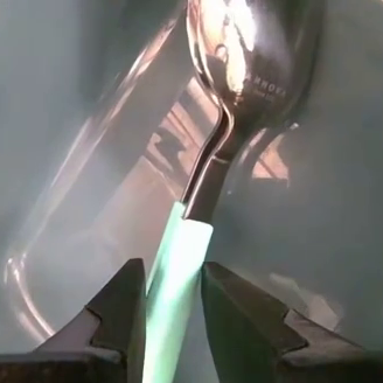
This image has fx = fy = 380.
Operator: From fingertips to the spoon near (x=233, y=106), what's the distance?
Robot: 2 inches
